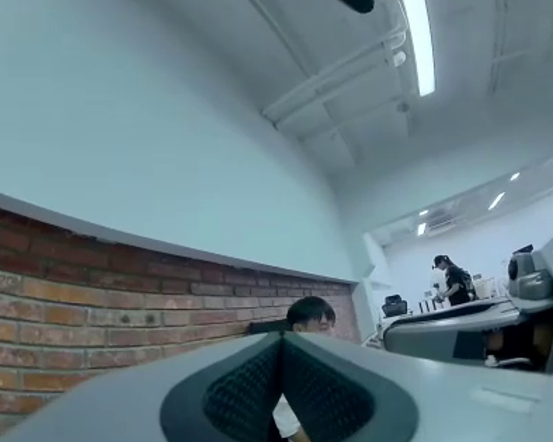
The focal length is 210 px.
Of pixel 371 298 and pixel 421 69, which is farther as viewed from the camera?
pixel 371 298

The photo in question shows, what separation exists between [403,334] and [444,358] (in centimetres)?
3.3

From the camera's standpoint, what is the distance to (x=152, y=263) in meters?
0.689

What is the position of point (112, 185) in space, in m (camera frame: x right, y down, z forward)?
(-0.473, -0.105, 0.528)

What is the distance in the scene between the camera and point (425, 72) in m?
1.513

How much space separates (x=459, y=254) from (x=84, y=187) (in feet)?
22.126

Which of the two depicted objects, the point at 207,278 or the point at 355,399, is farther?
the point at 207,278

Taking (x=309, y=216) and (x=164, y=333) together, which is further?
(x=309, y=216)

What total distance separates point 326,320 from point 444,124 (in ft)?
11.309

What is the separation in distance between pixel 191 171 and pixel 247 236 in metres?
0.387

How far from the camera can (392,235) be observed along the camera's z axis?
5293 millimetres

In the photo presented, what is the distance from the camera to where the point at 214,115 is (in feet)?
3.654

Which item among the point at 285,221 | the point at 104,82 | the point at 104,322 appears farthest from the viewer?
the point at 285,221

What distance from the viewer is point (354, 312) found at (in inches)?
98.41

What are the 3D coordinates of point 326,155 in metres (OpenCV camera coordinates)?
(0.693, -0.929, 2.863)

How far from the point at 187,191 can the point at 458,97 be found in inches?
152.75

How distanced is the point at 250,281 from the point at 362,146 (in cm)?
280.9

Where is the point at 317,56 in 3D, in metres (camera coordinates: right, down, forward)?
(0.402, -1.644, 1.806)

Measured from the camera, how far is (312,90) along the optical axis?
160.1 cm

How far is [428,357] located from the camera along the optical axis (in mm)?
106

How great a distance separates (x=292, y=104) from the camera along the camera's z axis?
1.743 meters

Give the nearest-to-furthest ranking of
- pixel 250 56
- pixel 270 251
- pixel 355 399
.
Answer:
pixel 355 399
pixel 270 251
pixel 250 56

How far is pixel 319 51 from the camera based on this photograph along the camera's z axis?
175.6 centimetres
